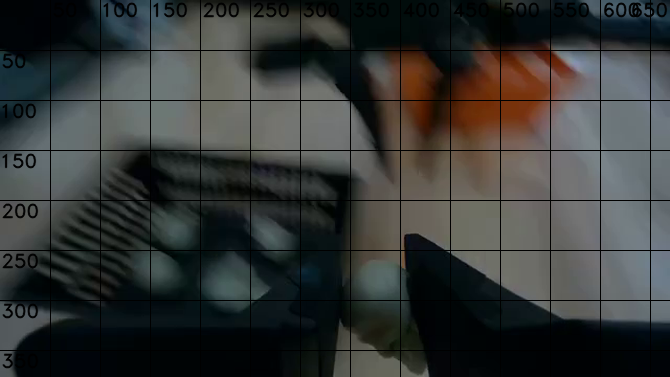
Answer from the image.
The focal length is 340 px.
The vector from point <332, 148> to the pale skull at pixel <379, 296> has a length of twenty-two centimetres.
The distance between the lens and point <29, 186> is twenty-six centimetres.
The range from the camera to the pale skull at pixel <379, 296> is nine centimetres.
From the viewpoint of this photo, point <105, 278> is twenty centimetres away.
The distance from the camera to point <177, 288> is twenty centimetres.
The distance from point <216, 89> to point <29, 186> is eighteen centimetres.
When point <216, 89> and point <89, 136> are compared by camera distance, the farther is point <216, 89>.
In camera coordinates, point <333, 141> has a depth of thirty-one centimetres.
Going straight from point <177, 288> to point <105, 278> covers four centimetres.
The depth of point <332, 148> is thirty centimetres.
